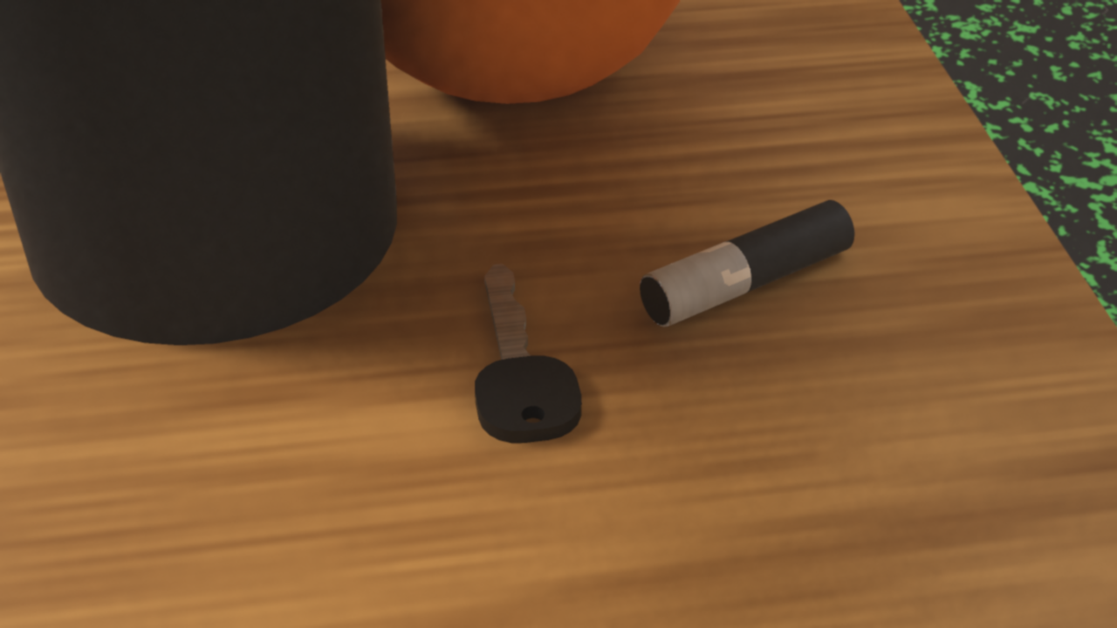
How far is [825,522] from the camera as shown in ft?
0.76

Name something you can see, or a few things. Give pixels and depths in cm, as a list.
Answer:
- battery [746,262]: 26.7 cm

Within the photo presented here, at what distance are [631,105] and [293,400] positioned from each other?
0.371ft

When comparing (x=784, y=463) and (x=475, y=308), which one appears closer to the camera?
(x=784, y=463)

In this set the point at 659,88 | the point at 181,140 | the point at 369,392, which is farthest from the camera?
the point at 659,88

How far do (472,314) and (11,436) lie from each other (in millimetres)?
83

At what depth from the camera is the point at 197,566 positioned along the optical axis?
0.736 feet

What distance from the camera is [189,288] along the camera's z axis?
0.831 ft

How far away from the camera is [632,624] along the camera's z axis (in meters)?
0.22

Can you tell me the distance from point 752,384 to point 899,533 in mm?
39

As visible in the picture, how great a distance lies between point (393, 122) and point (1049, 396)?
0.489 feet

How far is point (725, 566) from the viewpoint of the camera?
22.6 centimetres

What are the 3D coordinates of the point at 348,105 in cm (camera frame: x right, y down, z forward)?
(-3.7, -3.6, 25.0)

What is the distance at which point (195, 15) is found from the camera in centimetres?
21.9

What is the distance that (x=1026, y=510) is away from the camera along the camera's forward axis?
23.5 cm

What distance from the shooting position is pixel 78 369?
0.843ft

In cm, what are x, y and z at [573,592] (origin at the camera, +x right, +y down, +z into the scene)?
(0.2, 4.3, 22.1)
